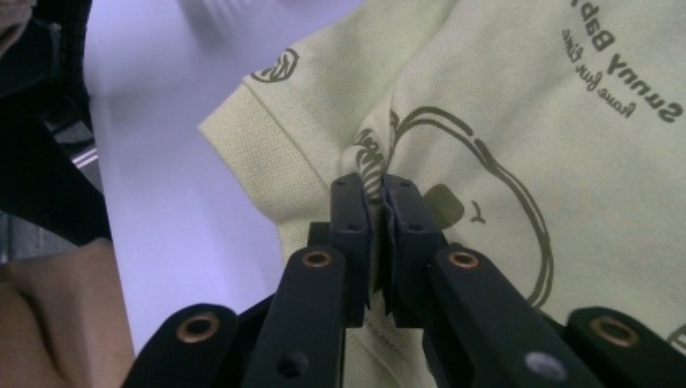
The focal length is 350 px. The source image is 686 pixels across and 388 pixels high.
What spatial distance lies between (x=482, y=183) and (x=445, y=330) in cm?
9.4

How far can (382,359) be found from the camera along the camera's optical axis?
10.4 cm

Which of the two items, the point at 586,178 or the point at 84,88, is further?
the point at 84,88

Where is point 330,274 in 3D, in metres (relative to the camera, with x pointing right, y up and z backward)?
(-0.002, -0.016, -0.069)

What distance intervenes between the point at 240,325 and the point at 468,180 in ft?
0.391

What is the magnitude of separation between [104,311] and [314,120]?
0.770 ft

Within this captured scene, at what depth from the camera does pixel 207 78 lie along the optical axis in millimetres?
223

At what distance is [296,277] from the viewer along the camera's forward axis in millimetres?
68

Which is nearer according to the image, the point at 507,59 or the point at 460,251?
the point at 460,251

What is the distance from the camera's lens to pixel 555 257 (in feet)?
0.420

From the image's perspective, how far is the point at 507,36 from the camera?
164 mm

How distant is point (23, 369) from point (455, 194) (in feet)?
1.029

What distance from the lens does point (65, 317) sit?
273 millimetres

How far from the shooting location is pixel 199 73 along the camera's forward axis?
227 millimetres

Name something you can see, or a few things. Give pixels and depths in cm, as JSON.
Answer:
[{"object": "garment", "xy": [518, 122], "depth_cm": 15.7}]

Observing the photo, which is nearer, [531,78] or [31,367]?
[531,78]

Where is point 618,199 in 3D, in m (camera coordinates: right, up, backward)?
(0.103, -0.002, -0.130)

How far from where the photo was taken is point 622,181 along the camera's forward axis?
5.22 inches
